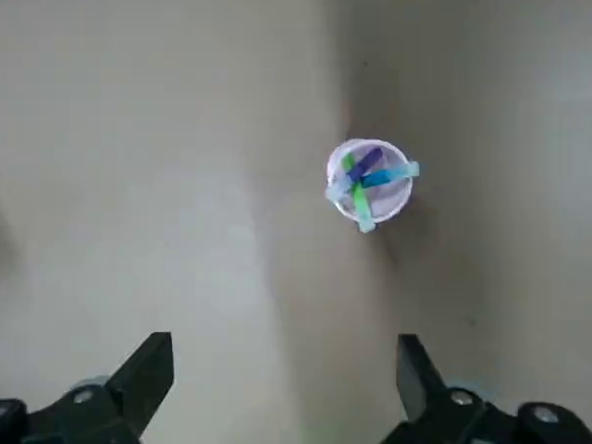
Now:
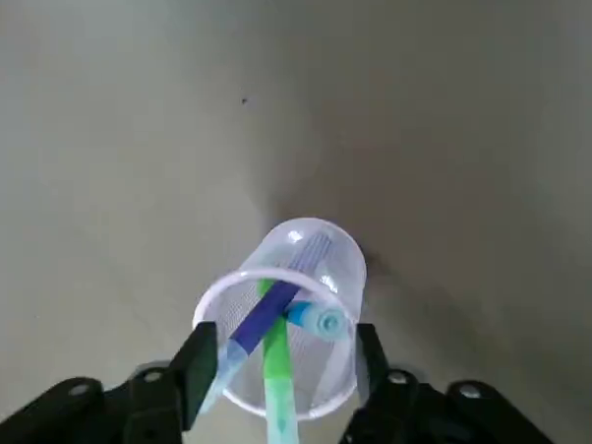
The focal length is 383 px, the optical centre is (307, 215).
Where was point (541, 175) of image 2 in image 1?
[485, 152]
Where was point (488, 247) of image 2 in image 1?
[452, 181]
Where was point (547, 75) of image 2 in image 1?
[501, 107]
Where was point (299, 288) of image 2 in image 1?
[369, 168]
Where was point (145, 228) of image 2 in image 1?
[269, 116]
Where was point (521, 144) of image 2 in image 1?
[482, 134]
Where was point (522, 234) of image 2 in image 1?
[469, 179]
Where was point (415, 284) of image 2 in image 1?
[412, 191]
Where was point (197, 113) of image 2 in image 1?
[333, 61]
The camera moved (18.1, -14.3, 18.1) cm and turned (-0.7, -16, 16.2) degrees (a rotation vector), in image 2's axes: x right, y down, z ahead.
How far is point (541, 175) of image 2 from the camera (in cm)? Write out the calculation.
In image 1: (485, 152)
Lens distortion: small
Corrected for the turn = (485, 152) rotated by (0.7, 16, -16.2) degrees = (605, 62)
Shift in y = 62 − 175 = -113 px
Pixels from centre = 62 − 215 = -153 px
Depth = (focal length × move down − pixels from centre × move ahead) ÷ shift = (383 × (-14.3) − (-153) × 18.1) ÷ (-113) = (-5476.9 − (-2769.3)) ÷ (-113) = -2707.6 ÷ (-113) = 24.0 cm
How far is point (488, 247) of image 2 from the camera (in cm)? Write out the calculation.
In image 1: (452, 181)
Lens distortion: small
Corrected for the turn = (452, 181) rotated by (0.7, 16, -16.2) degrees = (572, 108)
Shift in y = 108 − 247 = -139 px
Pixels from centre = 108 − 215 = -107 px
Depth = (focal length × move down − pixels from centre × move ahead) ÷ shift = (383 × (-14.3) − (-107) × 18.1) ÷ (-139) = (-5476.9 − (-1936.7)) ÷ (-139) = -3540.2 ÷ (-139) = 25.5 cm
